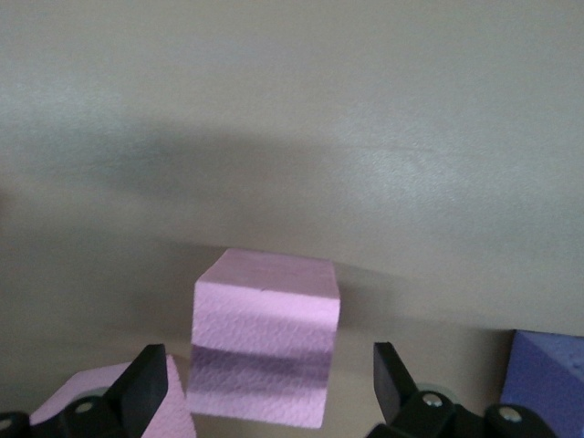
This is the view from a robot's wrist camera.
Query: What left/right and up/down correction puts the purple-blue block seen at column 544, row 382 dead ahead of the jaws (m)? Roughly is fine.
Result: 0.14 metres to the right and 0.02 metres down, then it's aligned.
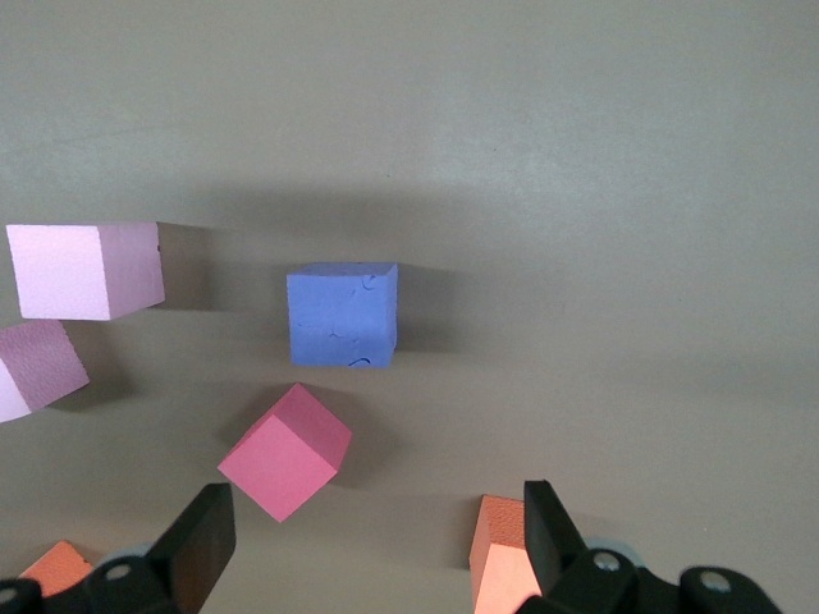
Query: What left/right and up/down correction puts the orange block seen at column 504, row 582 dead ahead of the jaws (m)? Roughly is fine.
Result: 0.08 metres to the right and 0.15 metres down, then it's aligned.
